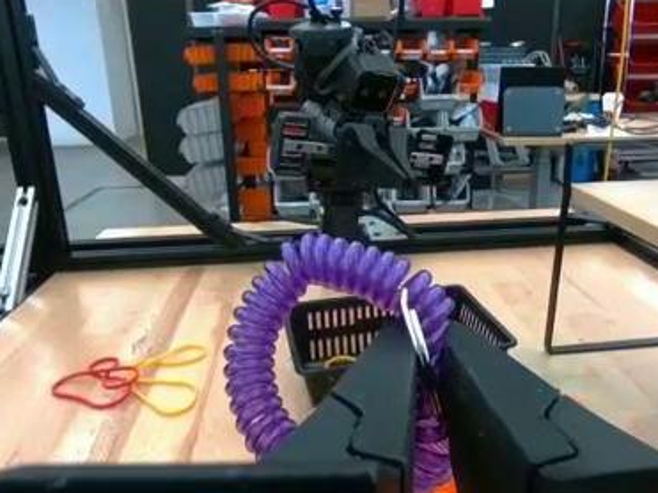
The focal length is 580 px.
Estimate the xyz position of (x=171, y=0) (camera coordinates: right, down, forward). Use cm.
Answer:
(-96.6, -151.6, 358.5)

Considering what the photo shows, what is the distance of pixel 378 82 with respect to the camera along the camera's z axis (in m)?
0.542

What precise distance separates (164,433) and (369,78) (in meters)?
0.351

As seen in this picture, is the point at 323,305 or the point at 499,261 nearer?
the point at 323,305

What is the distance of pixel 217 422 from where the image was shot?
414 mm

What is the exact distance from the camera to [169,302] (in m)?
0.627

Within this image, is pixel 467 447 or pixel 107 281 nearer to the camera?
pixel 467 447

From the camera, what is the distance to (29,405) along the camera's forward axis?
0.449 m

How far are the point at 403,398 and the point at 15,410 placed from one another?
0.455m

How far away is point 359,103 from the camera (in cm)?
55.0

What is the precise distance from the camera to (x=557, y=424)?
0.211 ft

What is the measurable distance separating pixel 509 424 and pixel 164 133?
151.45 inches

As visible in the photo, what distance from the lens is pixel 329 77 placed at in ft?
1.863

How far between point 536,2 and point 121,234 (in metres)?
3.937

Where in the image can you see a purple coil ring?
(304,343)

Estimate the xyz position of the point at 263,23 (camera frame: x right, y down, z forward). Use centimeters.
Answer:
(-25.5, -88.1, 228.0)

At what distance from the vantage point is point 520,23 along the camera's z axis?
3.952m
